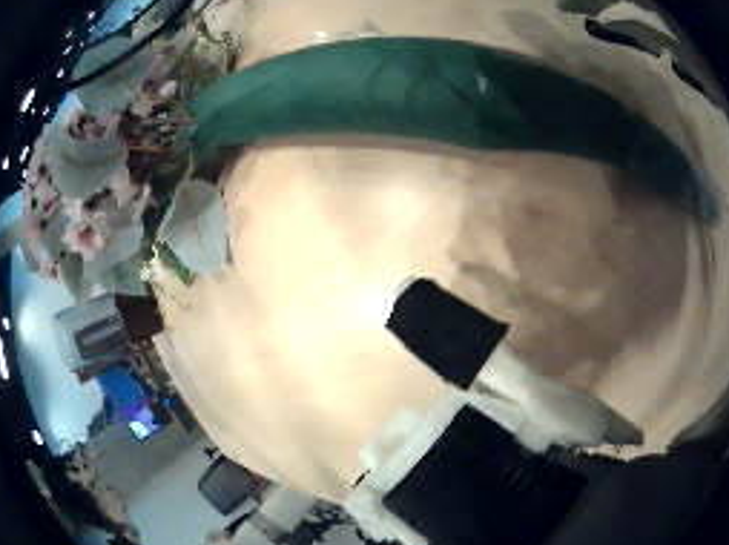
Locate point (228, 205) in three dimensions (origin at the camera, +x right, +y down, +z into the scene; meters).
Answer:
(-0.101, -0.050, 0.142)

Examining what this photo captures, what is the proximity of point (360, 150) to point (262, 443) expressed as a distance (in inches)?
14.40

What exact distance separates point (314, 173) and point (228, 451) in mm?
764

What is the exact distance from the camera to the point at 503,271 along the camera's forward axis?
7.5 centimetres

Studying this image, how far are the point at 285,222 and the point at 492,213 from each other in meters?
0.104

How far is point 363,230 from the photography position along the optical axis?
9.8cm

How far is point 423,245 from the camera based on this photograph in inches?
3.44

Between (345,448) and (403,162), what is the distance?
208 mm

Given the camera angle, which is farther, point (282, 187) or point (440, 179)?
point (282, 187)

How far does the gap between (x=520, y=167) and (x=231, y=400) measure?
1.208ft

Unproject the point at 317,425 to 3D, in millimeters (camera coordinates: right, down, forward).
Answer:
(-41, 129, 156)

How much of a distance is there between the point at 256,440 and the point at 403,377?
0.301 meters

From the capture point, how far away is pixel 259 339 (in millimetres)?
159

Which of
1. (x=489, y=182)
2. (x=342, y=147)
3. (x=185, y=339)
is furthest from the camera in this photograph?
(x=185, y=339)

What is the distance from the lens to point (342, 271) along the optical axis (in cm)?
10.8

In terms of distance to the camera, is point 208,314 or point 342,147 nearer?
point 342,147

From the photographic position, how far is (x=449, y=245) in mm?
83

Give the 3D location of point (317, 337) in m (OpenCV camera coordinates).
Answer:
(-0.029, 0.039, 0.128)

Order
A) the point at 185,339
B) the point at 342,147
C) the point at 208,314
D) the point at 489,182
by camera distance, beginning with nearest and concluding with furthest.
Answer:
1. the point at 489,182
2. the point at 342,147
3. the point at 208,314
4. the point at 185,339

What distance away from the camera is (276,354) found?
0.153 metres

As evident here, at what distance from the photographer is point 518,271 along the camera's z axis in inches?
2.85

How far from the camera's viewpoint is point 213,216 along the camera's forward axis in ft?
0.462

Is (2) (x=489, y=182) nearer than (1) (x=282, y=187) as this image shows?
Yes
